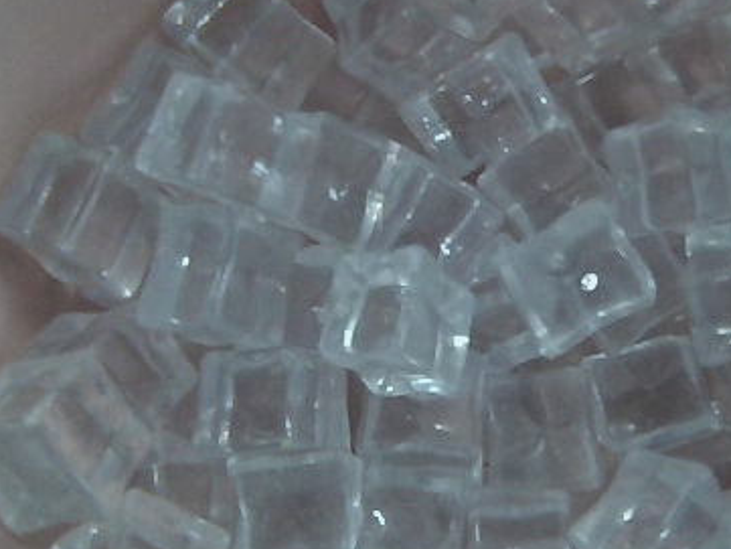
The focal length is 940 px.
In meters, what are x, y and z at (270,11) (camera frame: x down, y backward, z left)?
(-0.052, -0.188, 0.019)

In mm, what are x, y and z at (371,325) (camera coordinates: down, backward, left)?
(10, -182, -1)

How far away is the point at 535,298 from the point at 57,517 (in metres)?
0.095

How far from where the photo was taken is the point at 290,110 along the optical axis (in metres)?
0.195

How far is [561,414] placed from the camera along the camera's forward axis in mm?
189

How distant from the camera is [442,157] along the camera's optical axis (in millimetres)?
194

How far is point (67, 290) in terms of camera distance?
181 mm

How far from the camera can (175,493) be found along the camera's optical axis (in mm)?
181

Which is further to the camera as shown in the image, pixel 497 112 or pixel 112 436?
pixel 497 112

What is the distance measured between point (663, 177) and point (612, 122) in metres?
0.018

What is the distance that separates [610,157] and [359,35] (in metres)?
0.057

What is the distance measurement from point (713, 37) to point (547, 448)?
89 mm

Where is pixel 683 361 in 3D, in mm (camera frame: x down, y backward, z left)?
(18, -187, -65)

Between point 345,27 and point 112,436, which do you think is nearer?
point 112,436

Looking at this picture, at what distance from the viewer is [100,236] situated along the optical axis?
0.575ft

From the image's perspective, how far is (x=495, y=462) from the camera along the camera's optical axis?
0.620 feet

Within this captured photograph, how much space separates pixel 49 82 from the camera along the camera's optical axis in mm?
175

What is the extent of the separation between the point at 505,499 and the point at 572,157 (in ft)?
0.231

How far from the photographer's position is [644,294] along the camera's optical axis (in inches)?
7.25
